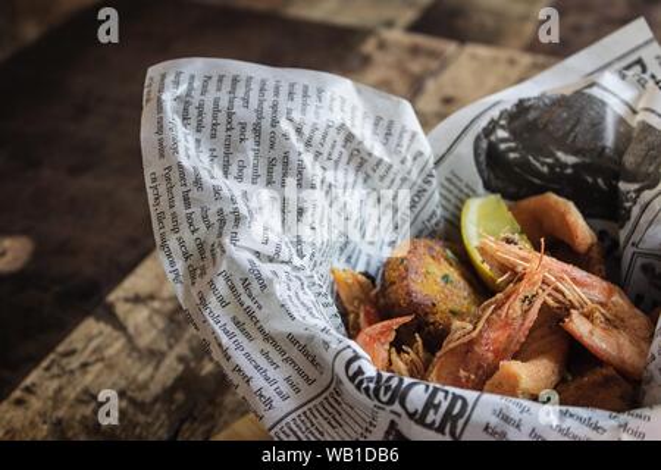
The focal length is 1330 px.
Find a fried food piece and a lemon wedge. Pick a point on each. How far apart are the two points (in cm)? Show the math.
Fried food piece: at (583, 306), depth ≈ 58.4 cm
Lemon wedge: at (486, 225), depth ≈ 63.1 cm
Gap in the image plane ≈ 5.1 cm
Depth gap = 63.1 − 58.4 = 4.7 cm
Distance = √(gap in the image plane² + depth gap²) = √(5.1² + 4.7²) = 6.9 cm
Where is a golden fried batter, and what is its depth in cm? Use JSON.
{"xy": [429, 288], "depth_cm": 60.3}
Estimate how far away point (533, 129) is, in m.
0.655
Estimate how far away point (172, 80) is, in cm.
58.7
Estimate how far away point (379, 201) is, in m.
0.628
